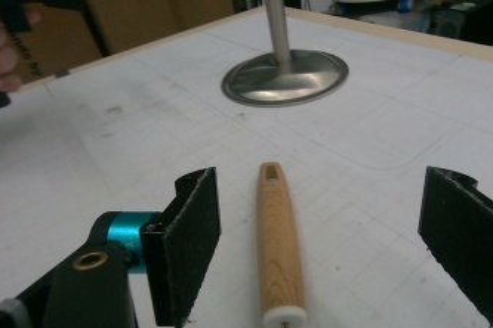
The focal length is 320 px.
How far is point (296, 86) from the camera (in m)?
0.342
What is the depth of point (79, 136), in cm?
32.7
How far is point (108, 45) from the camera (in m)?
1.597
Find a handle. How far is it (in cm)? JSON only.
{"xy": [282, 287], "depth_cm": 15.1}
